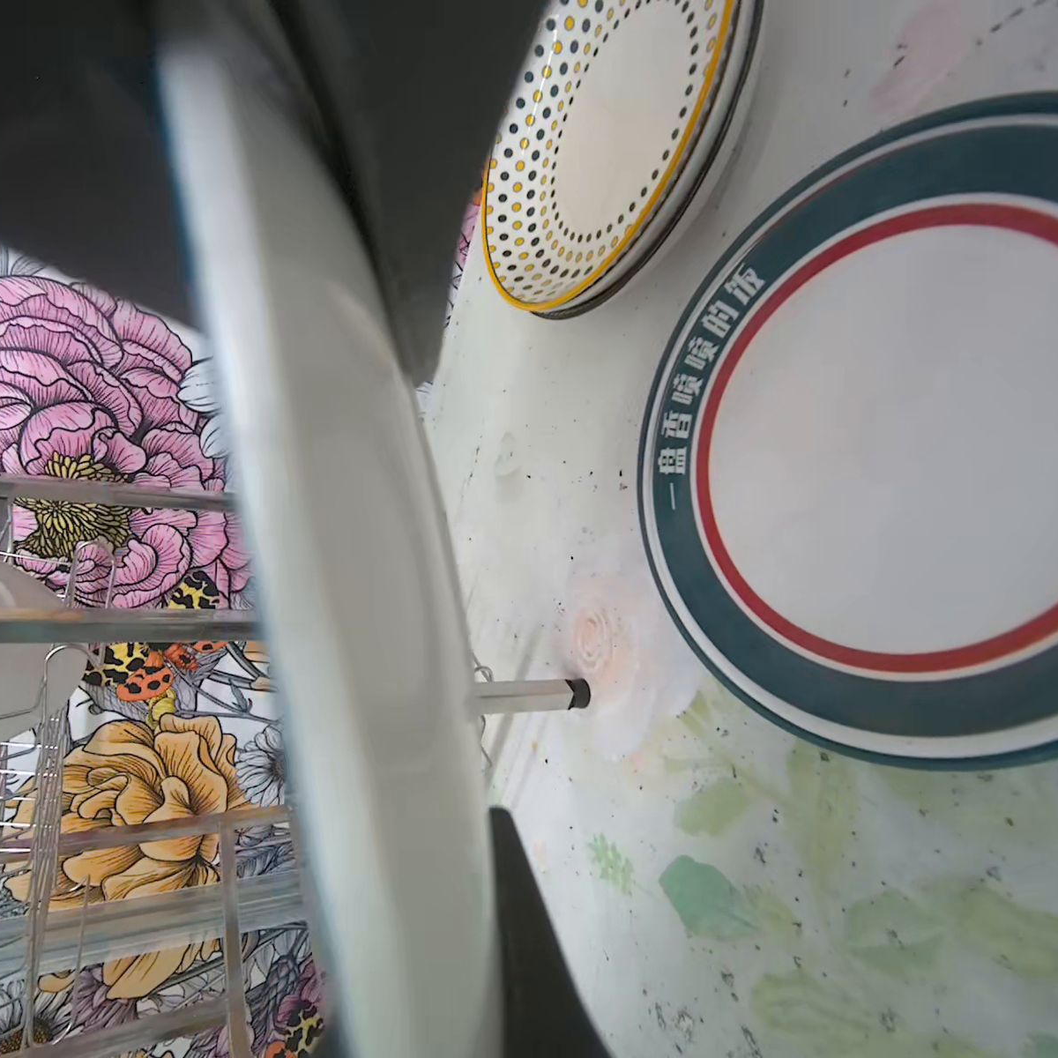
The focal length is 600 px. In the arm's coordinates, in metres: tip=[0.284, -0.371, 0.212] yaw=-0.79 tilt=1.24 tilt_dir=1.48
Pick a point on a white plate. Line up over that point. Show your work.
White plate: pixel (614, 126)
Spot straight below the gripper: (1011, 793)
Gap right in the picture ≈ -0.083 m
Gap up in the picture ≈ 0.323 m
Picture right, in the arm's axes = (cos(yaw), sin(yaw)) = (cos(-0.79), sin(-0.79)) = (0.704, -0.710)
Picture up, in the arm's axes = (-sin(yaw), cos(yaw)) = (0.710, 0.704)
Move = gap right × picture right + gap up × picture up = -0.083 × (0.704, -0.710) + 0.323 × (0.710, 0.704) = (0.171, 0.286) m
Target = tip + move = (0.284, -0.371) + (0.171, 0.286) = (0.455, -0.085) m
Distance to move = √(0.171² + 0.286²) = 0.333 m
Lined up already (within 0.02 m)? 0.333 ≥ 0.02, so no
